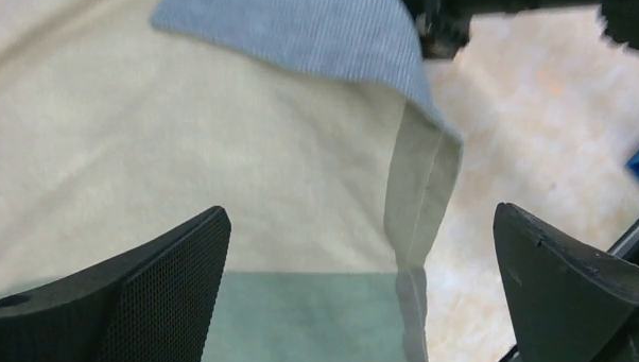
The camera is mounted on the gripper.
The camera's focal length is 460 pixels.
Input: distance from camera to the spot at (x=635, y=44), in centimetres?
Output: 22.9 centimetres
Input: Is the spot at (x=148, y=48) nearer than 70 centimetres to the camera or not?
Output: Yes
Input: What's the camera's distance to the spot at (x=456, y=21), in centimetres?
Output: 31.3 centimetres
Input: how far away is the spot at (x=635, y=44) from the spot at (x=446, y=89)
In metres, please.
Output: 0.235 metres
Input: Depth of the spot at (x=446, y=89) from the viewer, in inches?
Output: 18.1 inches
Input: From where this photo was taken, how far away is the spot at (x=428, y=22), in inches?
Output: 11.4 inches
